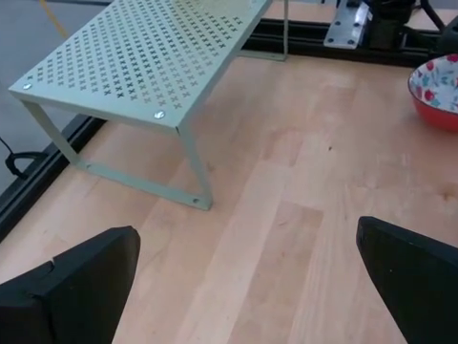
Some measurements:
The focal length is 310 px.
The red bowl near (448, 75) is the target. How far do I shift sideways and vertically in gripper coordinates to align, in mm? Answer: It's 269 mm right and 43 mm up.
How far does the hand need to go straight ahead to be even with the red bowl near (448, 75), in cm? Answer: Approx. 29.3 cm.
